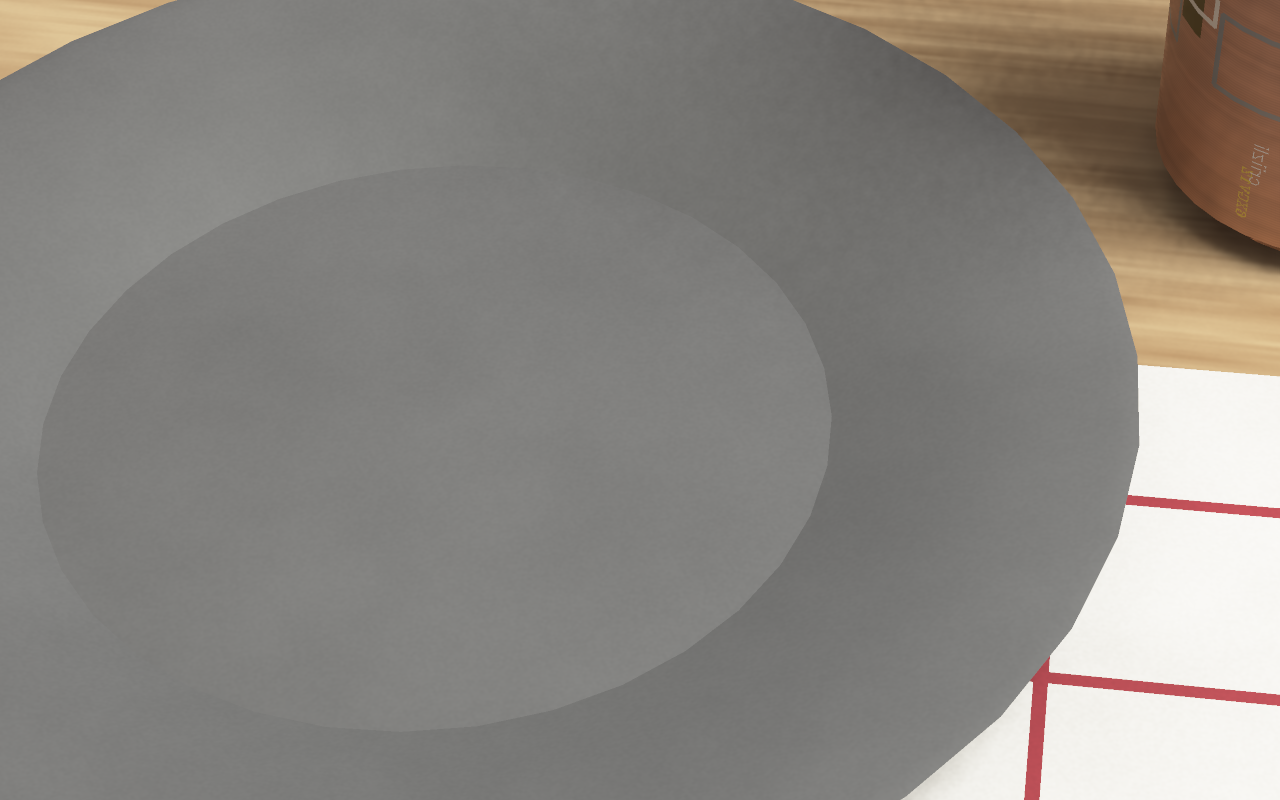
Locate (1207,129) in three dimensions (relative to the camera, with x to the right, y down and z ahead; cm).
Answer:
(9.5, -4.5, 46.3)

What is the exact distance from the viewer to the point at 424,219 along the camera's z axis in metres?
0.482

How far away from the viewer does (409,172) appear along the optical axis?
491 millimetres

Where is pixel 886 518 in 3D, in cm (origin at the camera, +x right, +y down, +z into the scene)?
(3.7, 1.8, 42.1)

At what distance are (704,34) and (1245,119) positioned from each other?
0.331ft

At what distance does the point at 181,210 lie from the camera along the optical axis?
1.584ft

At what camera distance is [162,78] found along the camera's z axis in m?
0.498

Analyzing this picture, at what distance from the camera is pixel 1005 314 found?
17.56 inches

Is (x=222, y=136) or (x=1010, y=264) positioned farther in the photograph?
(x=222, y=136)

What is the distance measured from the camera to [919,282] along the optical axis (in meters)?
0.456

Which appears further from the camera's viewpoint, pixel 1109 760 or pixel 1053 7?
pixel 1053 7

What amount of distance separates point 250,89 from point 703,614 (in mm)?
144

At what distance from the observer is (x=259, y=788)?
38.7cm

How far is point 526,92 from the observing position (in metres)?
0.498

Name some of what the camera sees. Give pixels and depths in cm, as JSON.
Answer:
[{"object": "plate", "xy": [533, 406], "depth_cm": 44.8}]

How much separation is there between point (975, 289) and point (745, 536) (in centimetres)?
6.0

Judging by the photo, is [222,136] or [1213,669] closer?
[1213,669]

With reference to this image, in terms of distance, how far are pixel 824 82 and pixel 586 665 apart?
131 mm
